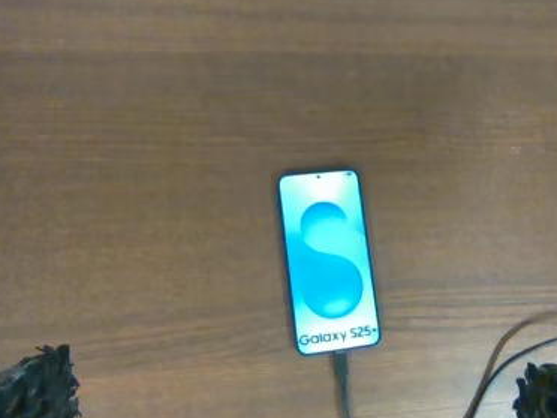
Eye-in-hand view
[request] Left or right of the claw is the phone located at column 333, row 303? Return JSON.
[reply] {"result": "right"}
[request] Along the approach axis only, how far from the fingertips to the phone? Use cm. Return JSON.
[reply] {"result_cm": 27.8}
